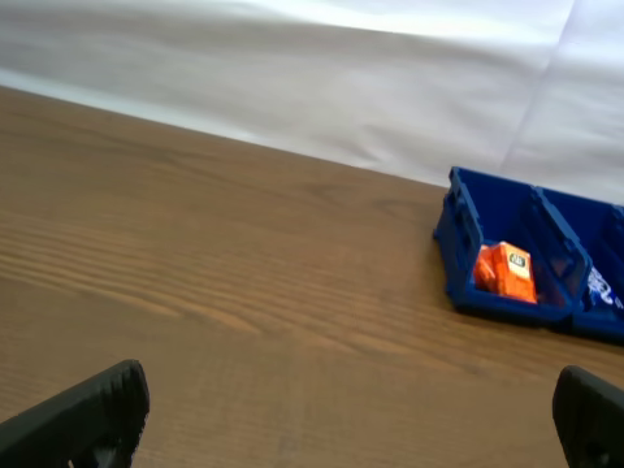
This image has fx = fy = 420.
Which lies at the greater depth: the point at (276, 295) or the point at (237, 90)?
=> point at (237, 90)
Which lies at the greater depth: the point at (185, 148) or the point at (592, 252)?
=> point at (185, 148)
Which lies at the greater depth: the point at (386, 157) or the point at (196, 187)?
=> point at (386, 157)
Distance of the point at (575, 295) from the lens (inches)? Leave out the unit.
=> 13.6
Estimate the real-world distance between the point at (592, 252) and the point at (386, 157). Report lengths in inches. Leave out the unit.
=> 11.2
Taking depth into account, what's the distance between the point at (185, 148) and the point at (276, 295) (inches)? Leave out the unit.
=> 11.6
